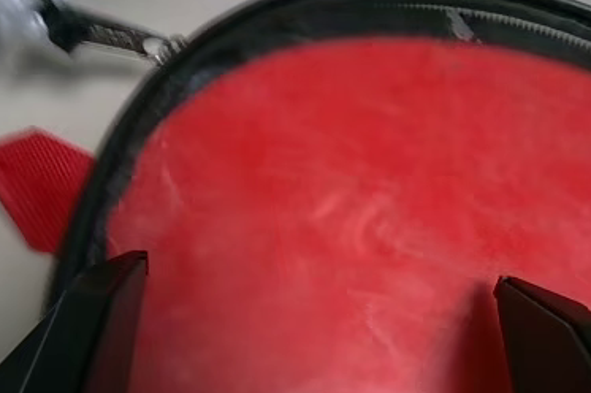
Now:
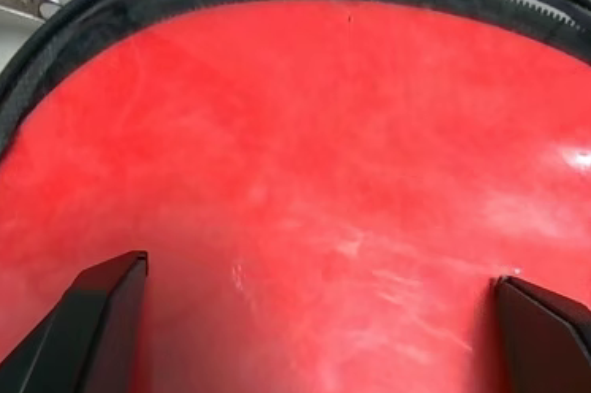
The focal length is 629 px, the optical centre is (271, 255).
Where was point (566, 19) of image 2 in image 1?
out of view
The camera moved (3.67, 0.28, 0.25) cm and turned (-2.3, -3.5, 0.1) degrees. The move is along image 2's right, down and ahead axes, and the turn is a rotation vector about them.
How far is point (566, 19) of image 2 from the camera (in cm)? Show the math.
Match in image 1: out of view, so can't triangulate
Depth by eye ≈ 15.8 cm
